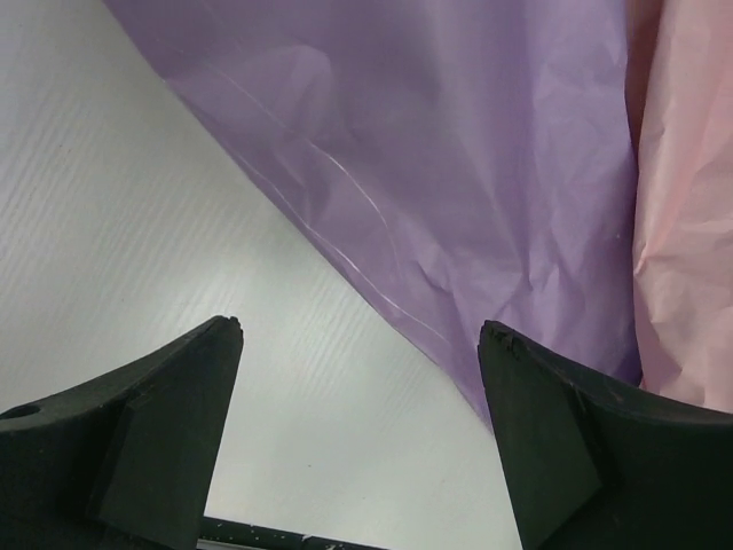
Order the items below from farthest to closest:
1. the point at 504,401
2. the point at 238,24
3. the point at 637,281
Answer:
the point at 637,281 → the point at 238,24 → the point at 504,401

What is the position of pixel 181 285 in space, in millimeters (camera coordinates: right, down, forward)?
(-96, 4, 230)

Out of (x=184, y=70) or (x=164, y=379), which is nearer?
(x=164, y=379)

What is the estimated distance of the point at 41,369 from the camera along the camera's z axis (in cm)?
22.1

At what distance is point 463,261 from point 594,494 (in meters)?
0.162

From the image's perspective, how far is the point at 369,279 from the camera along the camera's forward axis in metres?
0.227

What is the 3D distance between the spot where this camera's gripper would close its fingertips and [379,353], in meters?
0.138

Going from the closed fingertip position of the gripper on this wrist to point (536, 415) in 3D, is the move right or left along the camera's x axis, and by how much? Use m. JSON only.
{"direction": "right", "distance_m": 0.042}

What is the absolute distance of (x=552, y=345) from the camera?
0.879ft

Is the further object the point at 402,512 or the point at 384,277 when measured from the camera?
the point at 402,512

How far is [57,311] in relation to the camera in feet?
0.705

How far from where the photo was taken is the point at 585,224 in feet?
0.820

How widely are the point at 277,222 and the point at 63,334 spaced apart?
11.8 cm

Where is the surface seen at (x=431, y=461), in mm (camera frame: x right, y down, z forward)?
(46, 134, 327)

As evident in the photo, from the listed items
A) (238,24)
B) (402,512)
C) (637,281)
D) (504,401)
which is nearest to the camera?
(504,401)

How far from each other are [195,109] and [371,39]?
77 mm

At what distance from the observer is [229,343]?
0.141 metres

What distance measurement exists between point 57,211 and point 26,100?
0.047 meters

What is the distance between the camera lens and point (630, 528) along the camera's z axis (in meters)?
0.071

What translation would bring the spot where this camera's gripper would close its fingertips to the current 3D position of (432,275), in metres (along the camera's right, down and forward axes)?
(0.037, -0.019, 0.083)

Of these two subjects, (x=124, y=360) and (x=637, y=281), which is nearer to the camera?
(x=124, y=360)

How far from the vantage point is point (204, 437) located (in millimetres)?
119

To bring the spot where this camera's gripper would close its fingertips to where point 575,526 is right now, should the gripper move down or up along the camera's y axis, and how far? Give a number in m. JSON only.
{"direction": "down", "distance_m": 0.029}

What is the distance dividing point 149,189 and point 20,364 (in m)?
0.107

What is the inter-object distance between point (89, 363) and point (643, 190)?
0.310 m

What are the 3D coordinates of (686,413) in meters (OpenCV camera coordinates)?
(0.053, 0.022, 0.074)

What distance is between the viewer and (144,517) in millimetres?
87
